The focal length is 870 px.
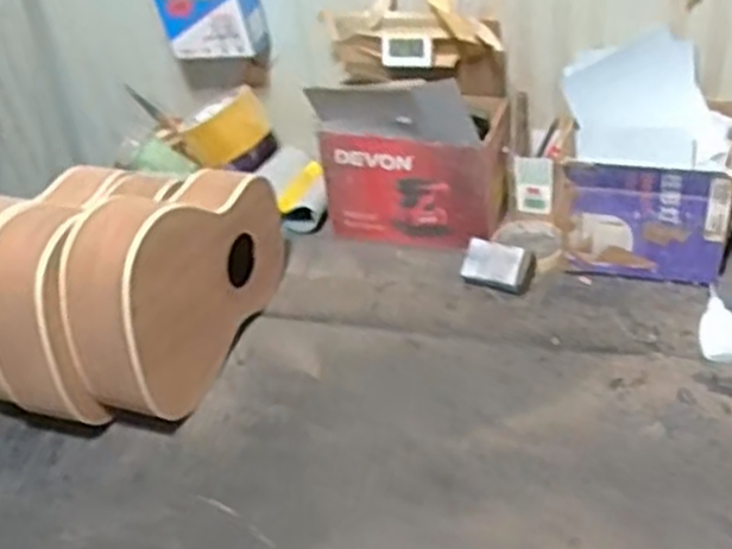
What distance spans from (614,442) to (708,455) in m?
0.079

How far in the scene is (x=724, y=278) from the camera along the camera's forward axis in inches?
34.66

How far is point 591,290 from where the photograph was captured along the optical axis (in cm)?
92.3

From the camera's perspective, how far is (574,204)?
896mm

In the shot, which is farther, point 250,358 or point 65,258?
point 250,358

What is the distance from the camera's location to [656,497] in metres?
0.708

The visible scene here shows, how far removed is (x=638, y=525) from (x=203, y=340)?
43.4 cm

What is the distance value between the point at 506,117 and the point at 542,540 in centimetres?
49.5

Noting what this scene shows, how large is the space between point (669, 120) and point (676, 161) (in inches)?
1.72

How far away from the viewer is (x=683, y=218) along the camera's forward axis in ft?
2.819

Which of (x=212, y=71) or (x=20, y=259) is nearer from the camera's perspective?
(x=20, y=259)

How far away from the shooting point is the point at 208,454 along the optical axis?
0.817 metres

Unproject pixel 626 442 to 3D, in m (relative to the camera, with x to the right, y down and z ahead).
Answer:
(0.230, 0.149, 0.758)

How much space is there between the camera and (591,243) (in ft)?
2.993

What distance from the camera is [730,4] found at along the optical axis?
2.813ft

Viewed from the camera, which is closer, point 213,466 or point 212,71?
point 213,466

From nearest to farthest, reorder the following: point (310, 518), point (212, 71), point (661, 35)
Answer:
point (310, 518) → point (661, 35) → point (212, 71)

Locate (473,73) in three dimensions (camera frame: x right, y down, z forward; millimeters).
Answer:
(121, -227, 978)

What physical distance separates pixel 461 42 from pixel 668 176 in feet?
0.874

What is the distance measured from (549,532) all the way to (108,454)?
414 millimetres

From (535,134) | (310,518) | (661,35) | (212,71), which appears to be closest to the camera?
(310,518)

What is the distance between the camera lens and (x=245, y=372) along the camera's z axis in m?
0.896

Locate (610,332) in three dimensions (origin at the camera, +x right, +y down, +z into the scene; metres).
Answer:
(0.249, 0.059, 0.875)
